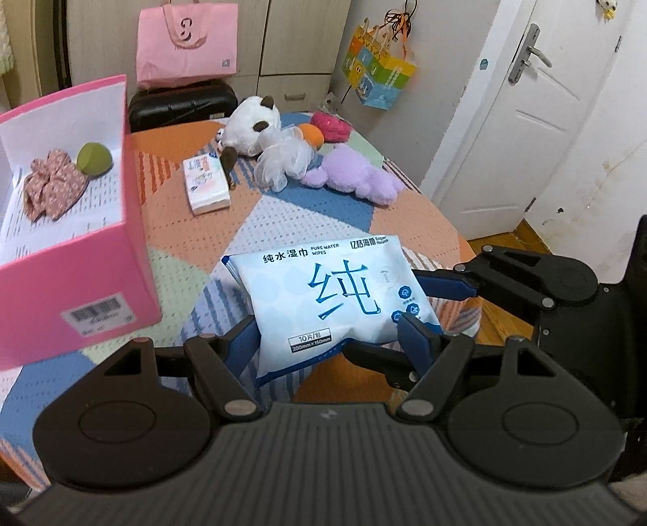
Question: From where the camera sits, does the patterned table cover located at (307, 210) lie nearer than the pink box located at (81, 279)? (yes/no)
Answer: No

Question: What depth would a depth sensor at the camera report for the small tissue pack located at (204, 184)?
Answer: Maybe 284mm.

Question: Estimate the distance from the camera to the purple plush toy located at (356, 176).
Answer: That's 340mm.

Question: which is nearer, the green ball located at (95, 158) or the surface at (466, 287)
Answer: The surface at (466, 287), I think.

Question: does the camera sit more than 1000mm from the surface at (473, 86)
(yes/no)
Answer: No

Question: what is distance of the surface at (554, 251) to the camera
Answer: About 1333mm from the camera.

